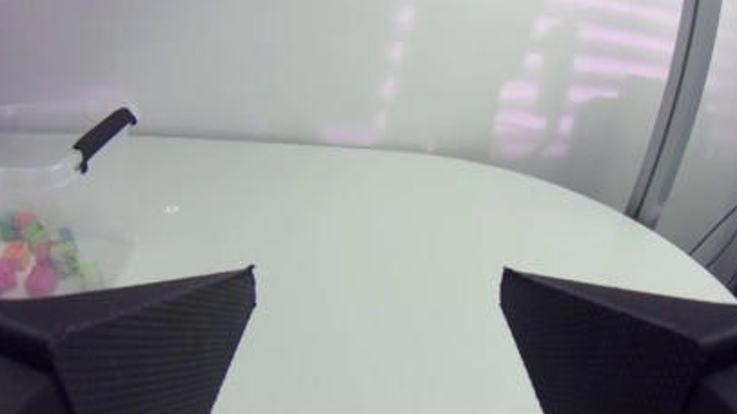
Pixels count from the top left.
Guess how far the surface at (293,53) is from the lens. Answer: 70.7 centimetres
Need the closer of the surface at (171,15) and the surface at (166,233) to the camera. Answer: The surface at (166,233)
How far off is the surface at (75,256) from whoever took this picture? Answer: 31.6 centimetres
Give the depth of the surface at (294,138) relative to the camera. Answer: 79.3 centimetres
